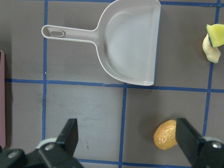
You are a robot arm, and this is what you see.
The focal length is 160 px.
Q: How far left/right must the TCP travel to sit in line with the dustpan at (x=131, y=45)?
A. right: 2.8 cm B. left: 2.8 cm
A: A
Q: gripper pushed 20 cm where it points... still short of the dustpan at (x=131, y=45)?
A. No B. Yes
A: B
